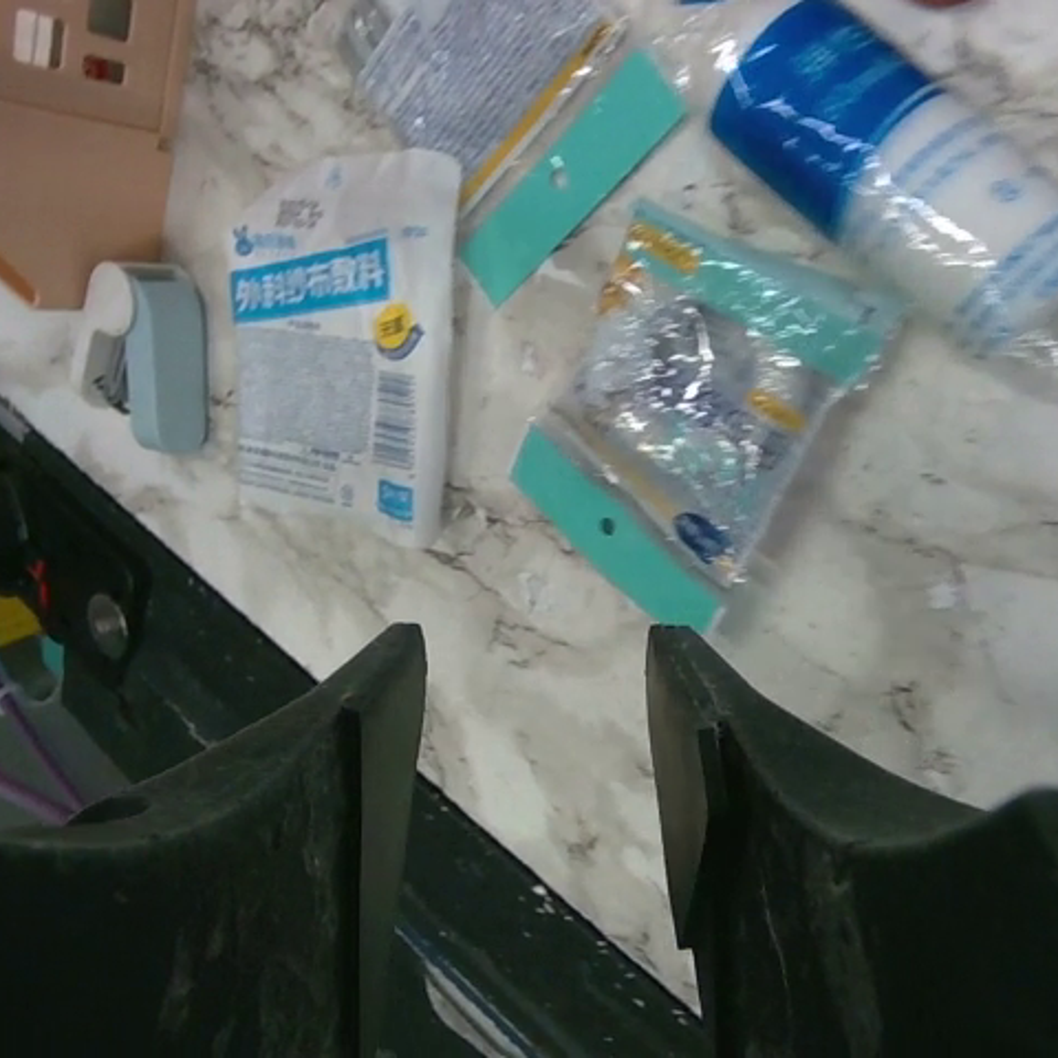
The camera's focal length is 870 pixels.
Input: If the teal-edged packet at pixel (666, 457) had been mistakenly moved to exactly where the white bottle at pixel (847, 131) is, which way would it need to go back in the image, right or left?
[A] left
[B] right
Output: A
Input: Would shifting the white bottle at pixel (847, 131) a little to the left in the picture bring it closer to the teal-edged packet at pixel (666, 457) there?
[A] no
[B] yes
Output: B
